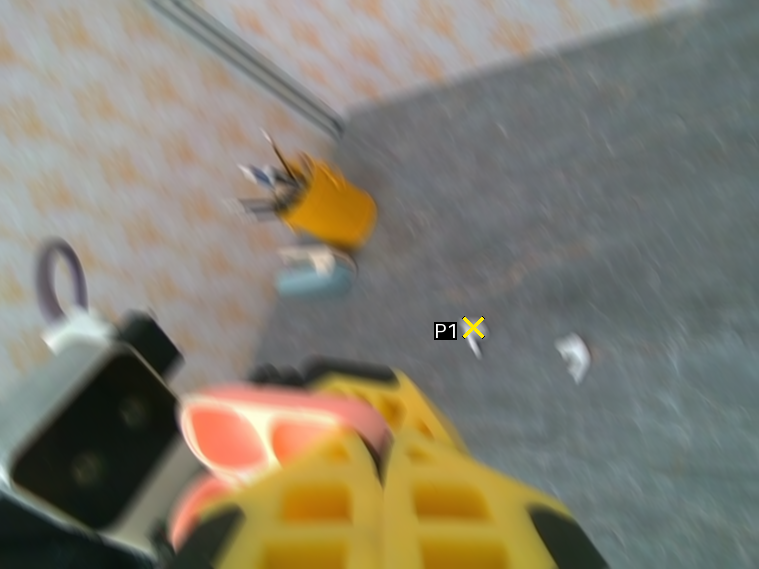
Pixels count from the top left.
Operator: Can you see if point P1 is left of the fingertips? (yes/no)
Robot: no
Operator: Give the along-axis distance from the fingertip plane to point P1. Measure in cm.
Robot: about 32.3 cm
